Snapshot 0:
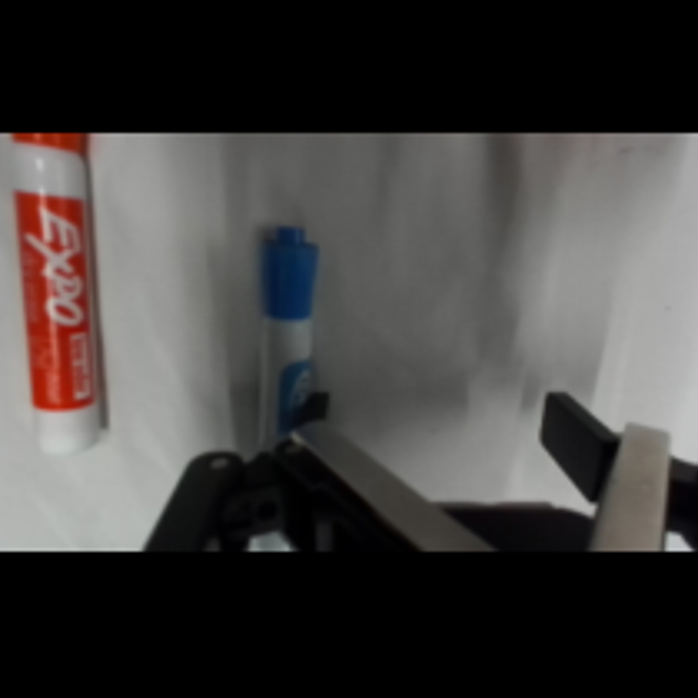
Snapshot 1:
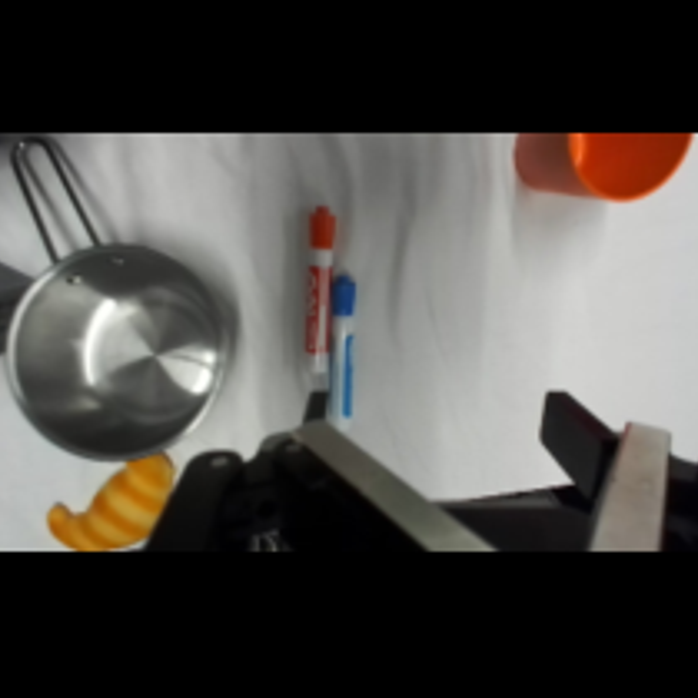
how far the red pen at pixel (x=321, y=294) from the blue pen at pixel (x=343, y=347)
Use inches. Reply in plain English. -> The real-world distance between the red pen at pixel (x=321, y=294) and the blue pen at pixel (x=343, y=347) is approximately 1.7 inches.
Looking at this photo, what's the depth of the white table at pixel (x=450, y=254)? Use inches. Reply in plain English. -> The white table at pixel (x=450, y=254) has a depth from the camera of 12.2 inches.
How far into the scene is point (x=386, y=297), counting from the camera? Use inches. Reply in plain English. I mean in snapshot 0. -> The range from the camera to point (x=386, y=297) is 5.6 inches.
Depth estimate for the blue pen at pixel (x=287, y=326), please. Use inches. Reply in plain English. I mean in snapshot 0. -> From the lens, the blue pen at pixel (x=287, y=326) is about 5.4 inches away.
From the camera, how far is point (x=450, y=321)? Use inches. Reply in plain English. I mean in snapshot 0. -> The depth of point (x=450, y=321) is 5.9 inches.
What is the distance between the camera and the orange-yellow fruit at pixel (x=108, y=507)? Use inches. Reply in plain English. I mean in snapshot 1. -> From where the picture was taken, the orange-yellow fruit at pixel (x=108, y=507) is about 12.5 inches away.
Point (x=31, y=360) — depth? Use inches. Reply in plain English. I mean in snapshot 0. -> Seen from the camera, point (x=31, y=360) lies at a depth of 5.0 inches.
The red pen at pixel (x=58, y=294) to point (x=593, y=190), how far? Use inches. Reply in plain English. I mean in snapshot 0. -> The segment joining the red pen at pixel (x=58, y=294) and point (x=593, y=190) has a length of 7.1 inches.
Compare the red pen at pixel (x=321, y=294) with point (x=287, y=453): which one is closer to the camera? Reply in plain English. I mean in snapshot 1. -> Checking the red pen at pixel (x=321, y=294) against point (x=287, y=453), the one with less depth is point (x=287, y=453).
